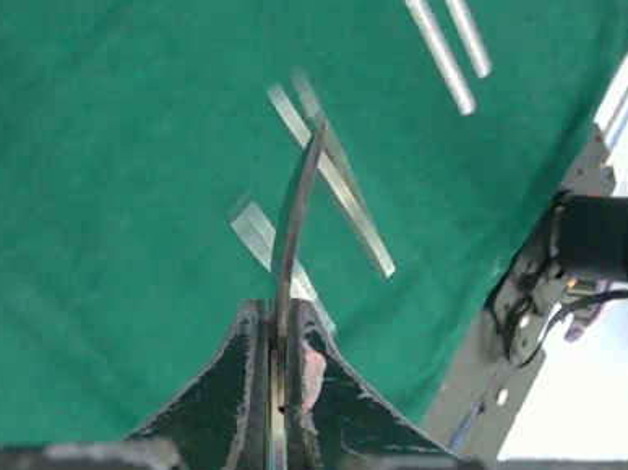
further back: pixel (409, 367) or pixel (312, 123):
pixel (409, 367)
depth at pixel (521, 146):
19.8 inches
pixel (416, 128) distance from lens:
16.4 inches
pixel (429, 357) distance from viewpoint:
17.4 inches
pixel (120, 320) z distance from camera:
11.4 inches
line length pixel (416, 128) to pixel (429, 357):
5.6 inches
